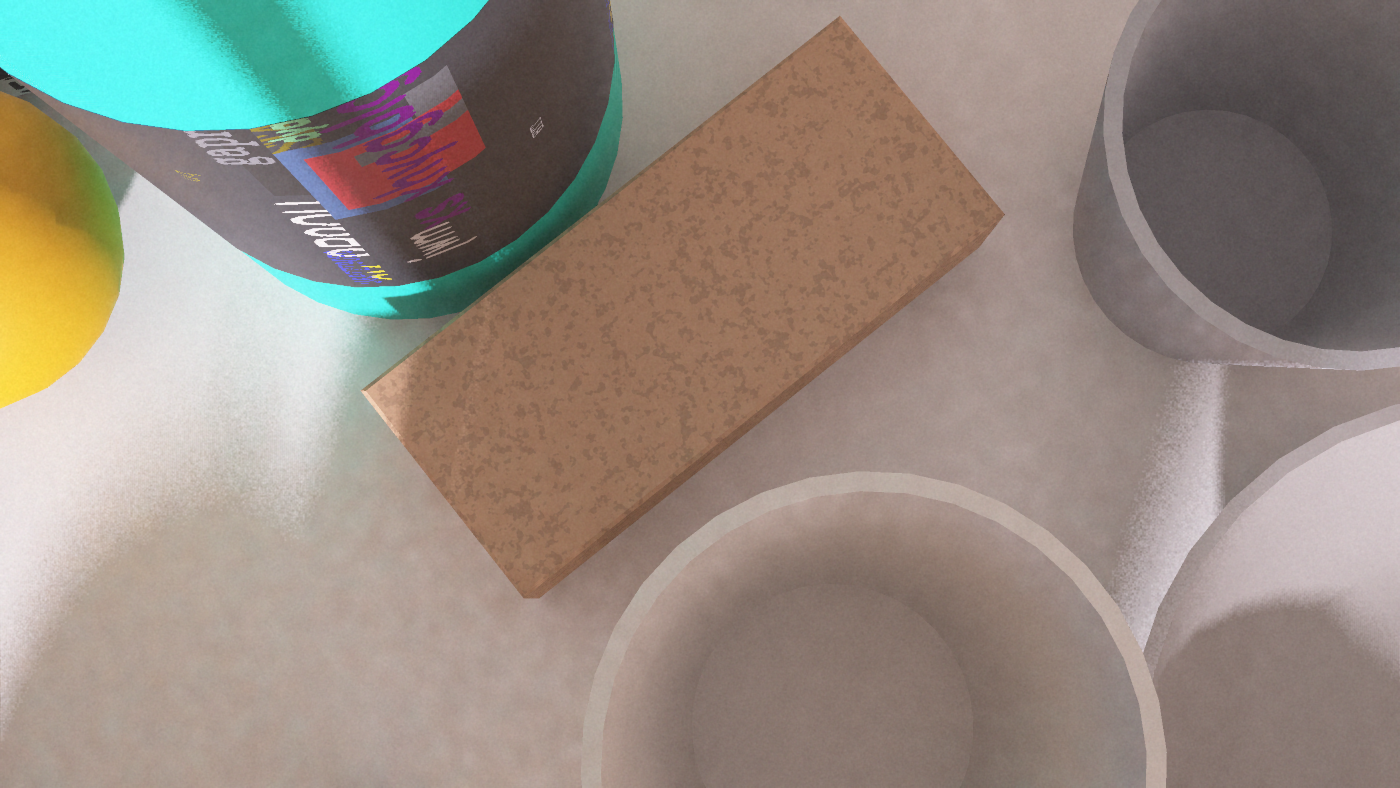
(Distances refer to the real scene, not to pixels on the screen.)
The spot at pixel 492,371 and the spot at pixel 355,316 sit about 4.9 cm from each other.
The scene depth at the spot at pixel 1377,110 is 35.5 cm.
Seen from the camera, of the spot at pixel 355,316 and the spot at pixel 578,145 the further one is the spot at pixel 355,316.
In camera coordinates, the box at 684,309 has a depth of 35.0 cm.
